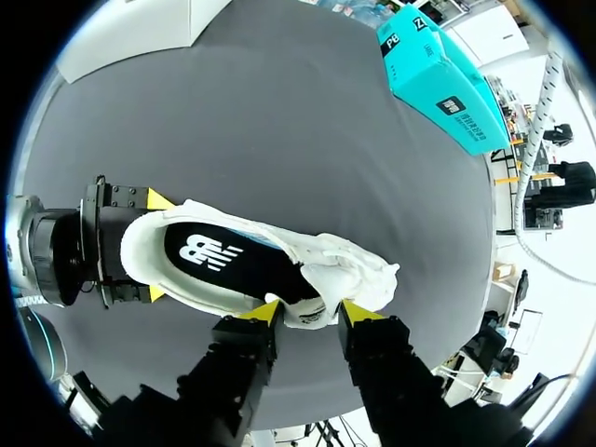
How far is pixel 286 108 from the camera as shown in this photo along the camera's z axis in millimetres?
230

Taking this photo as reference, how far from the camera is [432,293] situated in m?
0.348

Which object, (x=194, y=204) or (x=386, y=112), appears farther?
(x=386, y=112)

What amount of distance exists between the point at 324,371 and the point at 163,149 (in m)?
0.393

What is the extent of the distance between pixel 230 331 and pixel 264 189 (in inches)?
6.92

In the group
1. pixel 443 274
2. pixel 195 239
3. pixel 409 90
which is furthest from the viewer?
pixel 443 274

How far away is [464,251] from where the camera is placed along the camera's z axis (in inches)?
15.91

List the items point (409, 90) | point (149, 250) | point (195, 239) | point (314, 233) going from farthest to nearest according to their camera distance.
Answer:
point (409, 90), point (314, 233), point (195, 239), point (149, 250)

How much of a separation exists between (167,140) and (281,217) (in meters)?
0.182

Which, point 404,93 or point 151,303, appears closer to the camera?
point 151,303

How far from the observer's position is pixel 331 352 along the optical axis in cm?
25.9

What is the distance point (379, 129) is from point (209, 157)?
0.267 meters

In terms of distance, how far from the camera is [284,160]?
23.1 cm

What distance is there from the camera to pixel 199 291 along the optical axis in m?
0.147

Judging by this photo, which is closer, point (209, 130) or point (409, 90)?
point (209, 130)

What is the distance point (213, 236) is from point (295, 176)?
124mm

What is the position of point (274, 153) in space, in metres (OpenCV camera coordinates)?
(-0.047, -0.094, 0.226)

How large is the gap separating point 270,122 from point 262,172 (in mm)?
71

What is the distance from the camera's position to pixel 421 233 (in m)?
0.325

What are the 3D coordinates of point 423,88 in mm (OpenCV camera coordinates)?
(218, -275, 263)

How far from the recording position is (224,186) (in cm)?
20.6

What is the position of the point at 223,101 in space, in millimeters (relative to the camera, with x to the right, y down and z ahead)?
(-116, -169, 199)

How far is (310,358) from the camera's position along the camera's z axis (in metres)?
0.246
